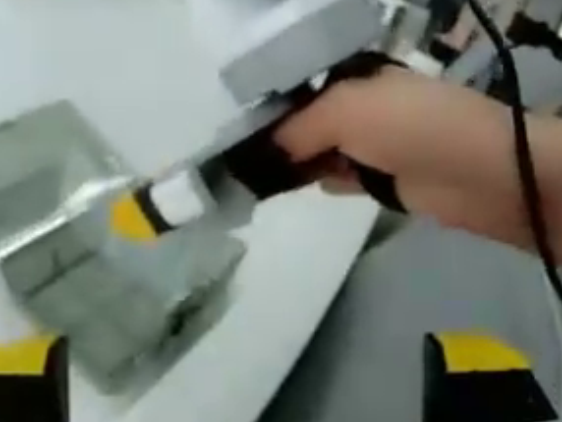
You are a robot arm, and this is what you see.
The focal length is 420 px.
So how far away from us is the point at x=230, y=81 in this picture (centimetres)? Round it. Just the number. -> 16
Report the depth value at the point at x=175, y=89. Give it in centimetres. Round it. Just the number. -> 63
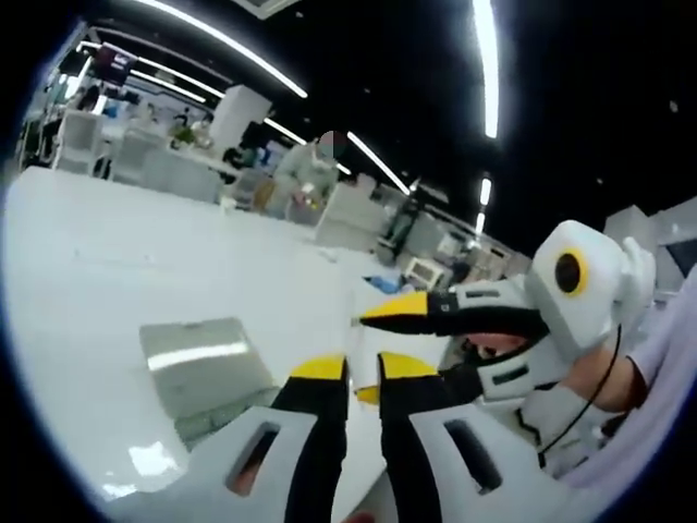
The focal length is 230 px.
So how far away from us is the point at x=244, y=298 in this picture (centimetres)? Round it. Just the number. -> 49
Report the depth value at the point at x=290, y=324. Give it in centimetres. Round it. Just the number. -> 50
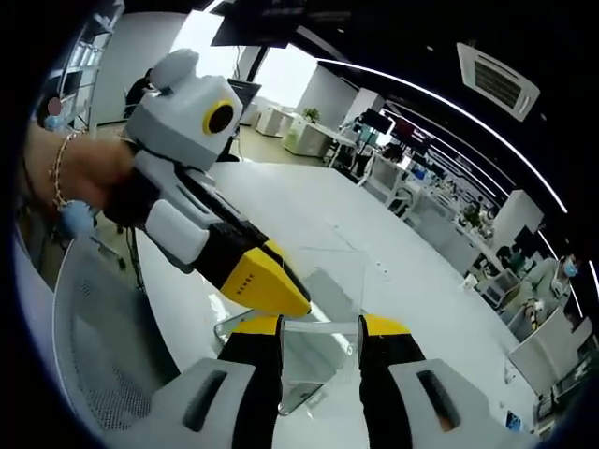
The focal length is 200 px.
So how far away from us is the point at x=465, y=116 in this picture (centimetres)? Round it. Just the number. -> 315
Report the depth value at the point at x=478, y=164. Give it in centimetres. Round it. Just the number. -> 423
